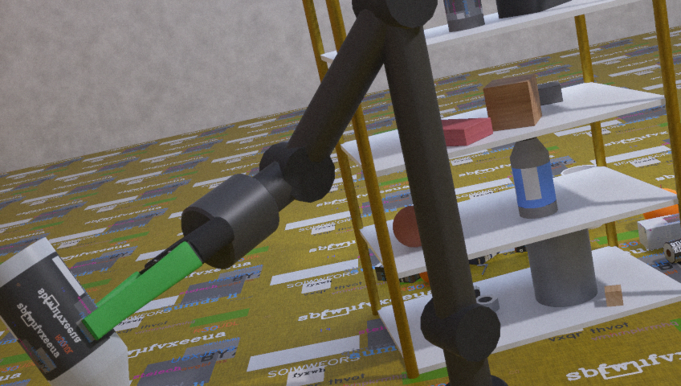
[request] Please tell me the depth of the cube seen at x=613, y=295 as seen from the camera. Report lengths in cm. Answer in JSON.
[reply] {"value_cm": 114.0}
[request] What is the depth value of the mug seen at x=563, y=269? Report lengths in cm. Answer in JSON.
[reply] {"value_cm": 116.2}
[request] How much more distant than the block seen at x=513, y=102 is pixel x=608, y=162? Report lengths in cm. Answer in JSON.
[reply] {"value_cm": 78.2}
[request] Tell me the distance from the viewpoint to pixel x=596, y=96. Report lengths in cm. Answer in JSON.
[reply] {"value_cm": 117.8}
